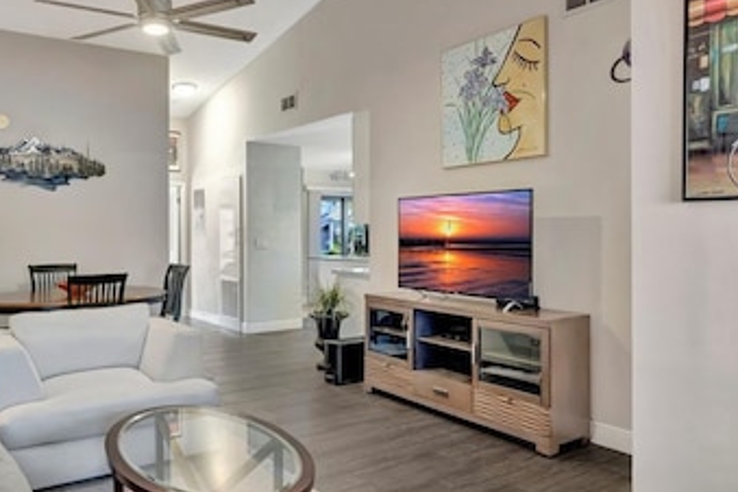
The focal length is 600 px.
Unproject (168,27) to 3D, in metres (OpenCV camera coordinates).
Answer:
(-1.27, -1.38, 3.57)

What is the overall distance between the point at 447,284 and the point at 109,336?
2.39 m

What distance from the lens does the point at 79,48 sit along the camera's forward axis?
567 cm

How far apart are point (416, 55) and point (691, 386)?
3.47 m

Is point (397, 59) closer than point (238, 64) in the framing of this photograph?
Yes

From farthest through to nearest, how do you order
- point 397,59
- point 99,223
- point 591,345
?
point 99,223
point 397,59
point 591,345

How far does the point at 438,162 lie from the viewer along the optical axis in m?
4.68

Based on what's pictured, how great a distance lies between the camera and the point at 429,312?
14.5ft

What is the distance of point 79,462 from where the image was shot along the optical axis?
280 centimetres

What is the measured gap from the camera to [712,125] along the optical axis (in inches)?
74.8

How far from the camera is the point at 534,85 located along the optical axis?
4019 millimetres

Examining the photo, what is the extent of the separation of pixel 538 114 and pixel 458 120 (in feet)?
2.16

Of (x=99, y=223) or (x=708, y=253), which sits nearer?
(x=708, y=253)

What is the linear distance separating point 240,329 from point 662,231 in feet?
19.4

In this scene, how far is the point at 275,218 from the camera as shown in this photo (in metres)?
7.36

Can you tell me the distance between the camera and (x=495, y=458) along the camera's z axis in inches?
139

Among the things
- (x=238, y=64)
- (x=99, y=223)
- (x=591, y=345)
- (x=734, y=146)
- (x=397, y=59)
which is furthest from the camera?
(x=238, y=64)

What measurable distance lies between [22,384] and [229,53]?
466cm

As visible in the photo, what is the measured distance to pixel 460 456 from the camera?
11.6 ft

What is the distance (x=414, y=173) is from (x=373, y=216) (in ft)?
1.97

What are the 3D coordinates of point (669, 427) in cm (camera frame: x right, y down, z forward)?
(93, 57, 205)

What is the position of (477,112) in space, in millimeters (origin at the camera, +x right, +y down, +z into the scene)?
(748, -966, 4371)

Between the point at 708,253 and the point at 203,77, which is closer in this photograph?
the point at 708,253
